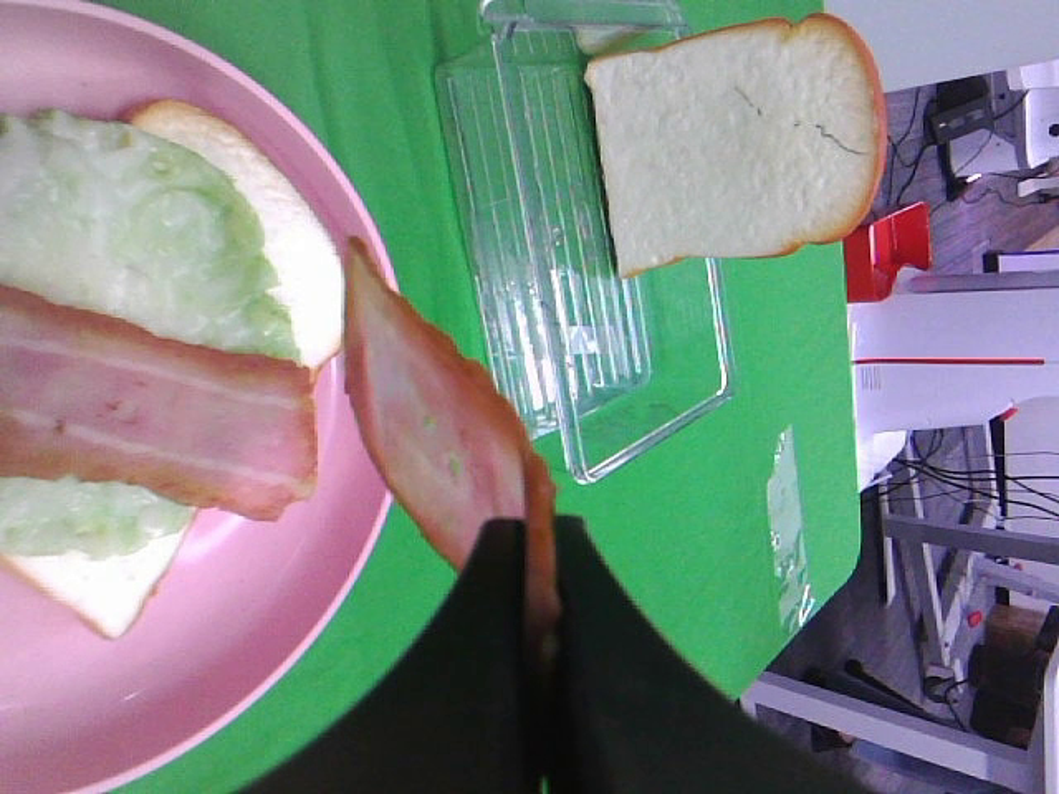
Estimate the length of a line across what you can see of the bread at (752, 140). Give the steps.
Physical span ≈ 13.0 cm
Endpoints: (603, 164), (884, 119)
Apparent span = sqrt((884 - 603)^2 + (164 - 119)^2) = 285 px
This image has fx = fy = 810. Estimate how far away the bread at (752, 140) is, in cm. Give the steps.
Distance = focal length * physical span / apparent span = 810 * 13.0 / 285 = 36.9 cm
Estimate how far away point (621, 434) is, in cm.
38.5
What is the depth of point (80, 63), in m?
0.23
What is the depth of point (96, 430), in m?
0.22
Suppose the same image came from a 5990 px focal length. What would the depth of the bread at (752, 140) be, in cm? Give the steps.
Distance = focal length * physical span / apparent span = 5990 * 13.0 / 285 = 273.2 cm
